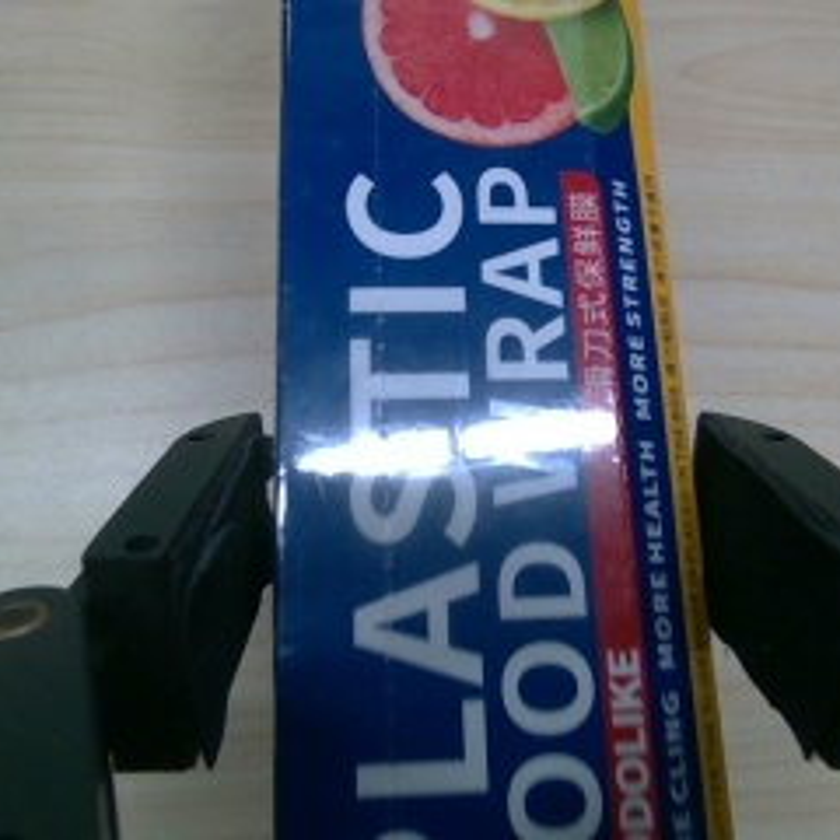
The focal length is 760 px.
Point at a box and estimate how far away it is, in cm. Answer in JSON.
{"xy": [498, 701], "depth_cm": 7.4}
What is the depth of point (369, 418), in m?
0.081
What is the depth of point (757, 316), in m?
0.161
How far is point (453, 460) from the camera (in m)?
0.080
